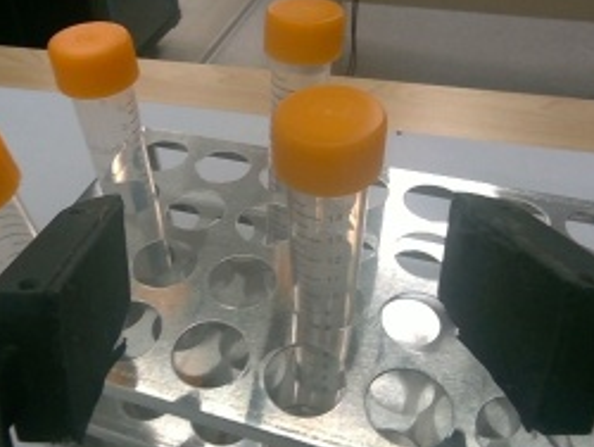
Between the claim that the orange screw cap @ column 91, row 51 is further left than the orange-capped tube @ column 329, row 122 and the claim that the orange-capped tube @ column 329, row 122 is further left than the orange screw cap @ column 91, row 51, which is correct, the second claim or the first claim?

The first claim.

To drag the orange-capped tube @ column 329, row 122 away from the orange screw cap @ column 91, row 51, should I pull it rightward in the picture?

Yes.

